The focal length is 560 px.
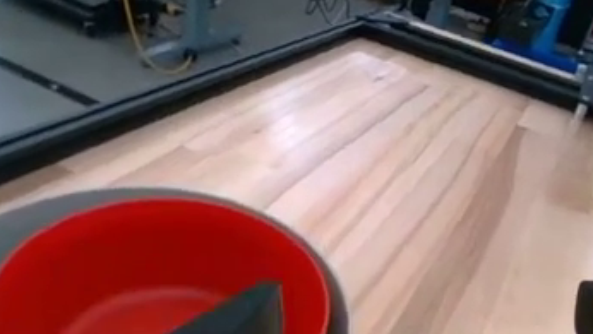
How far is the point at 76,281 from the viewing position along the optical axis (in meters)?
0.25

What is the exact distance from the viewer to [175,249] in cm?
26.5

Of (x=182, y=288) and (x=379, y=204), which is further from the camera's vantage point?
(x=379, y=204)

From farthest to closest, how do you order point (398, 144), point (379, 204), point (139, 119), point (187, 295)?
point (398, 144), point (139, 119), point (379, 204), point (187, 295)

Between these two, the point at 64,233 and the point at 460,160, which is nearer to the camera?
the point at 64,233

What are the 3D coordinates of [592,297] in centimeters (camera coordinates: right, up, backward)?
(5.3, -2.3, -9.2)

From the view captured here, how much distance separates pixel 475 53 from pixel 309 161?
42.9 cm

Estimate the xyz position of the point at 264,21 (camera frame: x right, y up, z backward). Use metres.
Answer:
(-0.167, 0.851, -3.418)

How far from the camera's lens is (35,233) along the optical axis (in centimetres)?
23.1

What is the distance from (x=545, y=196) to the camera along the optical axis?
0.46 m

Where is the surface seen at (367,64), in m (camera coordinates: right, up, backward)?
(0.089, 0.124, -0.680)

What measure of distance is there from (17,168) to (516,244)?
33.3 cm

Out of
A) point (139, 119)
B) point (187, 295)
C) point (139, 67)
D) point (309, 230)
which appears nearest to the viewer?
point (187, 295)

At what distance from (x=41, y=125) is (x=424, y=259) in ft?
0.86

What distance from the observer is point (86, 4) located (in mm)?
3031

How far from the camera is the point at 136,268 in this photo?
0.26 metres

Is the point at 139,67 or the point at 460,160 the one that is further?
the point at 139,67

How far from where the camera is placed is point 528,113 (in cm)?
63.1

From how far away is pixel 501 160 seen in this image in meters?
0.50

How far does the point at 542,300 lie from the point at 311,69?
37.6 centimetres

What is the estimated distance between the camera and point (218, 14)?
3.40m

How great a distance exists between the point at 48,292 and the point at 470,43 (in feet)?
2.30

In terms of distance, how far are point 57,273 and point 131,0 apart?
3.15 metres
